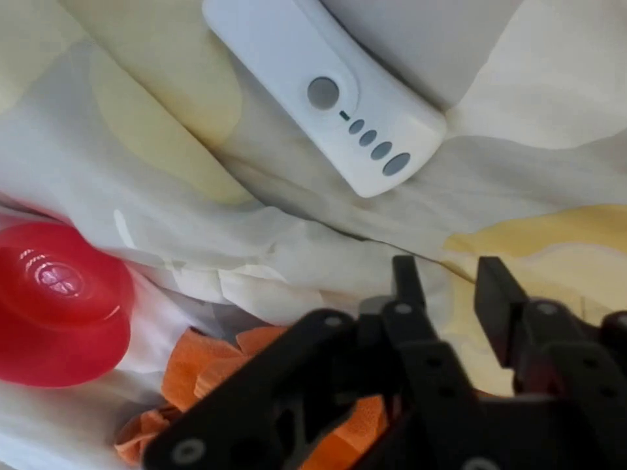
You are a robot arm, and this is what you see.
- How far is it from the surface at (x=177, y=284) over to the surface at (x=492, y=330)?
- 23cm
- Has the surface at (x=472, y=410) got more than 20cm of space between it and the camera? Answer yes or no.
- no
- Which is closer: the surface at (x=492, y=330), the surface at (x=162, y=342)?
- the surface at (x=492, y=330)
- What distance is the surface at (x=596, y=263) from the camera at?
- 25cm
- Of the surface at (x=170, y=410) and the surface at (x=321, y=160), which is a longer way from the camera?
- the surface at (x=170, y=410)
